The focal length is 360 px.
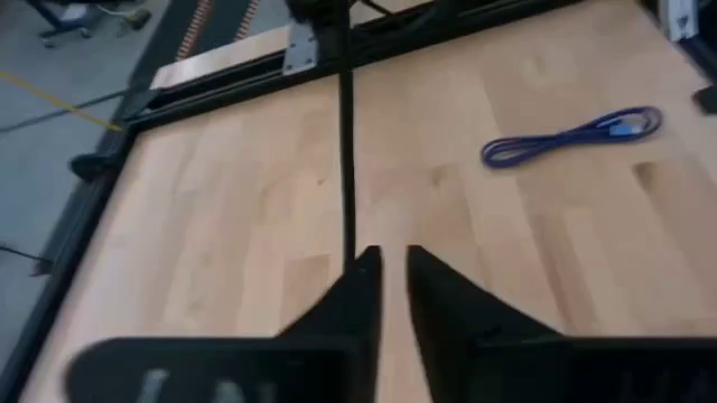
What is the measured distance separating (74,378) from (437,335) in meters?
0.062

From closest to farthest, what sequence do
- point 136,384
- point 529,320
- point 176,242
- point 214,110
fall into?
point 136,384 → point 529,320 → point 176,242 → point 214,110

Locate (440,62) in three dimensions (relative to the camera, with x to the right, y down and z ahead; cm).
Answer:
(10.1, -18.3, 46.1)

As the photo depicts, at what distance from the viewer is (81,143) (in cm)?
237.5

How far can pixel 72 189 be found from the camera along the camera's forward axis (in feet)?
6.892

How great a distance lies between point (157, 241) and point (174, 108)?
0.793 ft

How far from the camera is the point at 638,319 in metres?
0.251

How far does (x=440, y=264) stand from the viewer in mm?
90

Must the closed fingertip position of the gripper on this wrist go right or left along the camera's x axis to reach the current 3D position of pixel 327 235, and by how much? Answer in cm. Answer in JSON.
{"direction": "left", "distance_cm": 4.4}

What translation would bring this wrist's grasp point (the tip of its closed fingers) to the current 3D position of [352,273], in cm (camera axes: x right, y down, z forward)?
(-1.2, -0.3, -2.4)

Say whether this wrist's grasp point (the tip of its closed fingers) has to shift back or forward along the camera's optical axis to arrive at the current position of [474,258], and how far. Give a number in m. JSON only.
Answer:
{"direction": "forward", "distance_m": 0.202}

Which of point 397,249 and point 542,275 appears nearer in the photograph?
point 542,275

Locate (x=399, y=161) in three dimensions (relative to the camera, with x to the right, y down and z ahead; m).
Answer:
(0.041, -0.047, 0.395)

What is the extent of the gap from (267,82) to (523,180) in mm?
380

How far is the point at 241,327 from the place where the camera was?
0.346m

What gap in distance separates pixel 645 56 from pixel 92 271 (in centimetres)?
67.9

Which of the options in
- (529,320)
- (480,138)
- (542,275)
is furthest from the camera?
(480,138)

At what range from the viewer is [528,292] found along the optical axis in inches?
11.14

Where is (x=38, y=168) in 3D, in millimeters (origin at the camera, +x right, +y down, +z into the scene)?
(-2124, -242, 2366)

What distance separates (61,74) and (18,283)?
2313mm

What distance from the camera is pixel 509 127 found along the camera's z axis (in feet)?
1.229

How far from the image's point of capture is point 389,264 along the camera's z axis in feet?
1.093

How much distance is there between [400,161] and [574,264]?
0.628ft

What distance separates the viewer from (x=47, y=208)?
6.777 ft

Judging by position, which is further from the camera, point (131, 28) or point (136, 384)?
point (131, 28)

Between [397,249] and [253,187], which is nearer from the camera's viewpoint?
[397,249]

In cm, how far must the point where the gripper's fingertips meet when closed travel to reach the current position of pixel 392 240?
23.7
